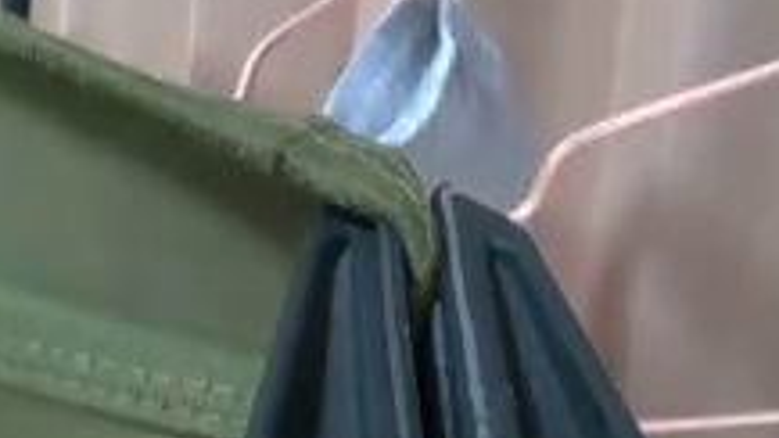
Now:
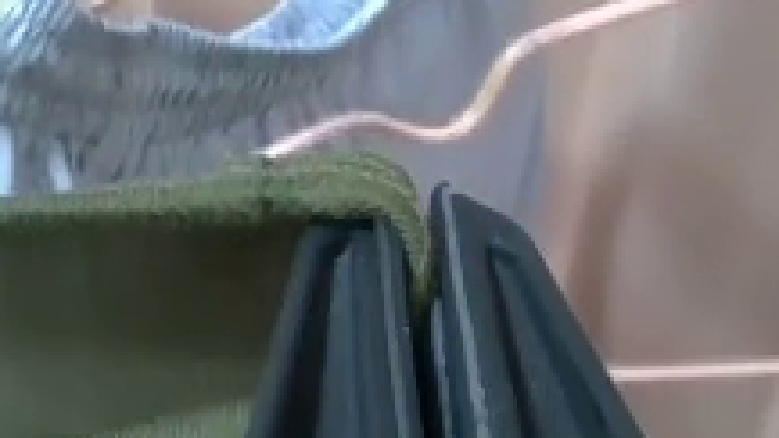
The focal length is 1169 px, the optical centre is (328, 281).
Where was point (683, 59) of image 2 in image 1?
[687, 138]
